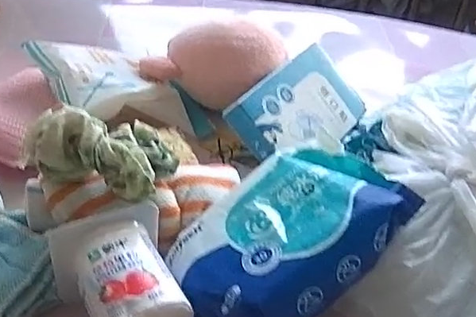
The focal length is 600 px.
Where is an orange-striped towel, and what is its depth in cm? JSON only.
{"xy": [195, 187], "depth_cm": 36.1}
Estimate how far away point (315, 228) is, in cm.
30.4
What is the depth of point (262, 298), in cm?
28.9
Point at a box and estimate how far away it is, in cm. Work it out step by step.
Position in the image: (302, 100)
Endpoints: (267, 76), (315, 138)
Size in the image = √((315 - 267)² + (138 - 76)²) = 78 px
True size ≈ 5.6 cm
Depth = focal length × true size / size in the image = 600 × 5.6 / 78 = 43.1 cm
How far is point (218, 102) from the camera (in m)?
0.45
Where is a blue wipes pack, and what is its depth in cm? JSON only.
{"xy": [284, 244], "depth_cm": 30.5}
